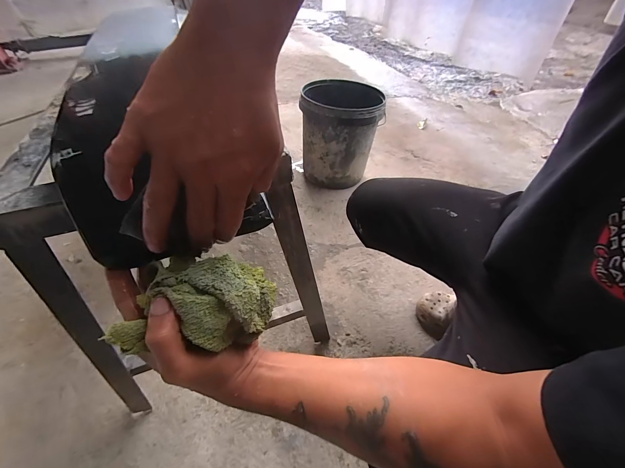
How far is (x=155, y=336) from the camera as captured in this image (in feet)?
0.608

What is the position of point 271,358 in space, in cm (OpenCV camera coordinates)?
(-3.7, 11.3, 25.1)

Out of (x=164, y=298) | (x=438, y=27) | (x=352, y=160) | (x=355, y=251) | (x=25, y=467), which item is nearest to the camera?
(x=164, y=298)

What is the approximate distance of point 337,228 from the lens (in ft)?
3.064

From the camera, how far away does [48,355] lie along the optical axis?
2.143 feet

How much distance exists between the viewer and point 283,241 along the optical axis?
40.4cm

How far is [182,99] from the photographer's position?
0.166 meters

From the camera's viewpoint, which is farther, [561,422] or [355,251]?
[355,251]

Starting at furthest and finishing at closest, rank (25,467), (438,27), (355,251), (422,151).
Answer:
(438,27), (422,151), (355,251), (25,467)

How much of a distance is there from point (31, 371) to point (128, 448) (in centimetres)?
32.0

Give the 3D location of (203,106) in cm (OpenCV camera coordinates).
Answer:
(-6.6, -7.7, 16.7)

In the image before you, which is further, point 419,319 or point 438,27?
point 438,27

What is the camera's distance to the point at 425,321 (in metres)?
0.698

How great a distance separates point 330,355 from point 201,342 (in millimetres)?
500

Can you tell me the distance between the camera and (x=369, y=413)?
0.209m

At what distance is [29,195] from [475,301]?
0.521 metres

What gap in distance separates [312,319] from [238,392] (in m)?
0.360

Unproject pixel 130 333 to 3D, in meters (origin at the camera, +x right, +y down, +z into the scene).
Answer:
(-0.129, 0.070, 0.195)

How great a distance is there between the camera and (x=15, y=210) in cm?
25.2

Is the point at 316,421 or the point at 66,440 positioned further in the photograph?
the point at 66,440

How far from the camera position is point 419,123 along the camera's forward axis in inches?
62.25

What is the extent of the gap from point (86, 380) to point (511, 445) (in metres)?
0.793

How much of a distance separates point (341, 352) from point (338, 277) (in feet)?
0.692
